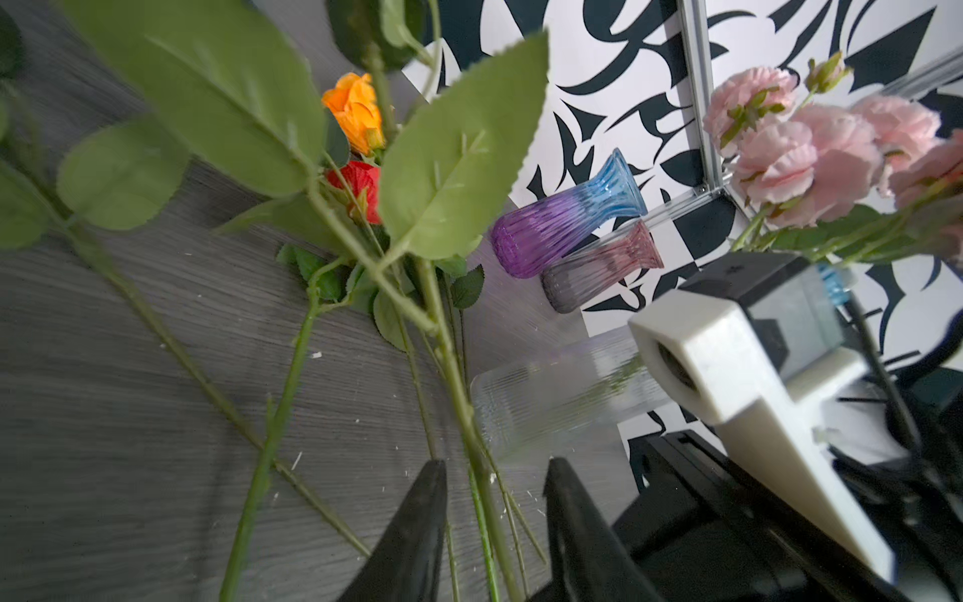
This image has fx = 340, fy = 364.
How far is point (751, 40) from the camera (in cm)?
60.0
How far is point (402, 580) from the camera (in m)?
0.057
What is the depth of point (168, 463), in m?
0.139
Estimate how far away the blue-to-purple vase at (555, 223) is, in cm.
47.5
